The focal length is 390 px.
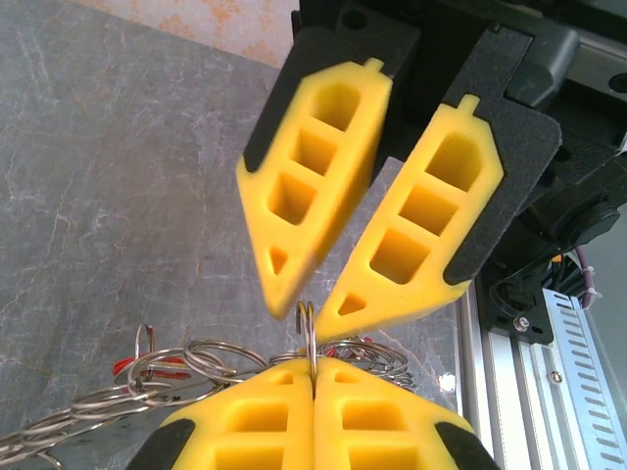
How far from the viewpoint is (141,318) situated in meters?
0.290

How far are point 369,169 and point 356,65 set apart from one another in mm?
28

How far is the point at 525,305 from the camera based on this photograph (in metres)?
0.370

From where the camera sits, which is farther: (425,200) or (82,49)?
(82,49)

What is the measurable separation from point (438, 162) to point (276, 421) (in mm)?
66

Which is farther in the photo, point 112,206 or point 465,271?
point 112,206

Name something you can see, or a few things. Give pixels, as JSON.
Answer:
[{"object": "rings", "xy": [135, 365]}, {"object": "thin silver split ring", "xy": [310, 328]}]

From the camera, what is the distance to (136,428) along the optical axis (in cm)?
24.3

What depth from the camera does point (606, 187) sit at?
11.31 inches

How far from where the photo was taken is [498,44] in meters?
0.082

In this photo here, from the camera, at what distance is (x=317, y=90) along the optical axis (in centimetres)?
9.1

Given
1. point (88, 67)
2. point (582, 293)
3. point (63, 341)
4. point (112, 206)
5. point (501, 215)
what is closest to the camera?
point (501, 215)

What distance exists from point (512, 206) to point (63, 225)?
1.150 ft

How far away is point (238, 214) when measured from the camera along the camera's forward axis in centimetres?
37.5

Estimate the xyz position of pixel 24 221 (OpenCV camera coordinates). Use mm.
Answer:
(-237, -12, 318)

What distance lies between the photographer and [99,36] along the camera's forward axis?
1.693ft

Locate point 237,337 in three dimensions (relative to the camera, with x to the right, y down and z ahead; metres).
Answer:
(-0.055, 0.078, 0.298)

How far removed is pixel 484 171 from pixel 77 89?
49.2cm
